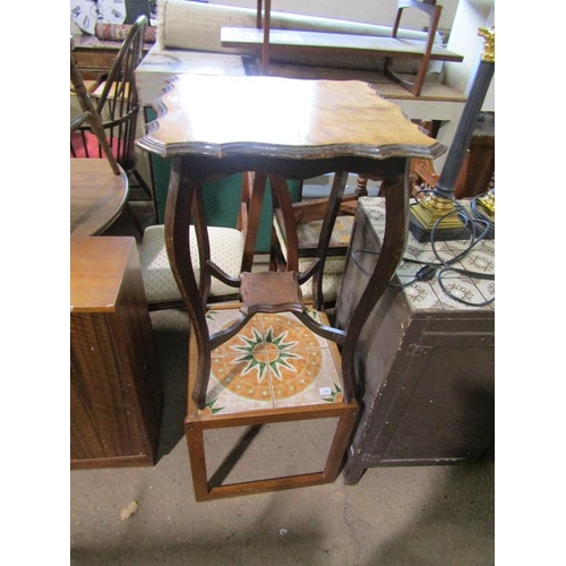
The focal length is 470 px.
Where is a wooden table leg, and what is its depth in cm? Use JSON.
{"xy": [183, 264], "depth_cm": 106.3}
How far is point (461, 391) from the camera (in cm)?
146.0
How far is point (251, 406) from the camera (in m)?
1.42
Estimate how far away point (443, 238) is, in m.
1.48
